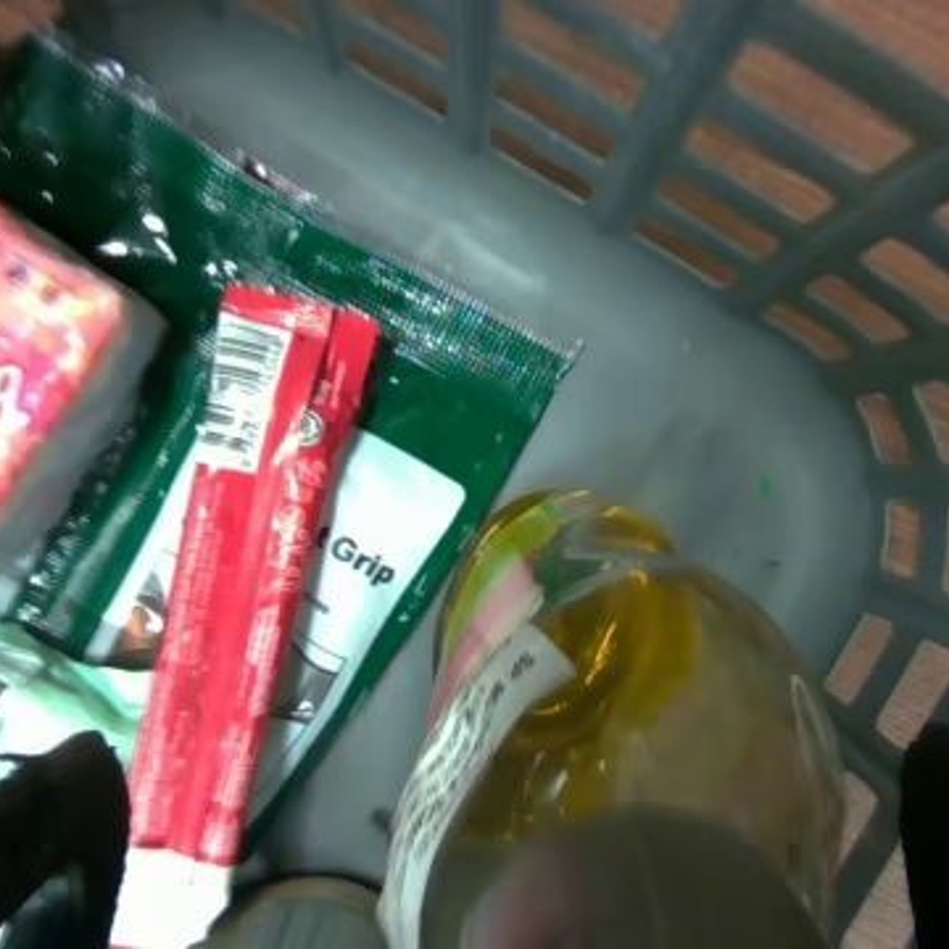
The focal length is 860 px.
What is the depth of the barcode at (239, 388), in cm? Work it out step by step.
Real span ≈ 2.9 cm
Edge pixels: (222, 455), (256, 325)
Span in pixels = √((256 − 222)² + (455 − 325)²) = 134 px
Distance from the camera = focal length × real span / span in pixels = 860 × 2.9 / 134 = 18.6 cm
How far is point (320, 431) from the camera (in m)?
0.18
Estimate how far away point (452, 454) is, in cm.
20.2
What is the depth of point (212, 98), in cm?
19.3
